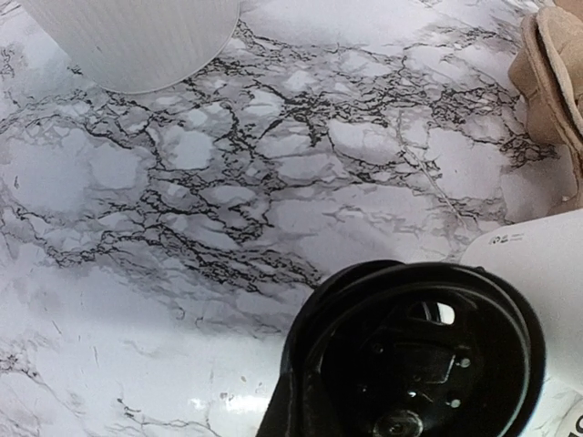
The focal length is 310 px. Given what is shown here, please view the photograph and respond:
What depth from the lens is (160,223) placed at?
0.474 ft

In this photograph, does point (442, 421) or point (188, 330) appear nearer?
point (442, 421)

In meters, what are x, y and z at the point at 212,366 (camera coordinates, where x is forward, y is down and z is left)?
(0.142, 0.073, 0.043)

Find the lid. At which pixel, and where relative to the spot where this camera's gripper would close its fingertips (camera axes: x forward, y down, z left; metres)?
[419,355], offset (0.003, -0.007, -0.042)

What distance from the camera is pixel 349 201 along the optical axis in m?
0.15

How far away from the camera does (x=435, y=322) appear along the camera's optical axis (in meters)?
0.10

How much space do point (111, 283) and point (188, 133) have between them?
8.9cm

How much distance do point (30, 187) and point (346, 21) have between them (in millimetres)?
219

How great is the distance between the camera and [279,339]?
0.15 meters

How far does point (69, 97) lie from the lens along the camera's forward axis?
0.14 m

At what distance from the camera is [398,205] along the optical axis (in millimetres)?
157

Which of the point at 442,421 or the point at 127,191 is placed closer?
the point at 442,421

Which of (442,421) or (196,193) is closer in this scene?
(442,421)

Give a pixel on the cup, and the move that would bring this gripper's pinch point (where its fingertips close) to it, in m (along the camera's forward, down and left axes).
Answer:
[537,273], offset (0.000, -0.034, -0.092)

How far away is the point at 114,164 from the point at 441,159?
0.18m

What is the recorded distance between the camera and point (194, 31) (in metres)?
0.12

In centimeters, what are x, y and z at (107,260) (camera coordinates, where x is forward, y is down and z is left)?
(14.0, 1.9, 9.9)

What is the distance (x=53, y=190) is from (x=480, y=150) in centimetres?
25.7

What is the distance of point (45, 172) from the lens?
5.45 inches
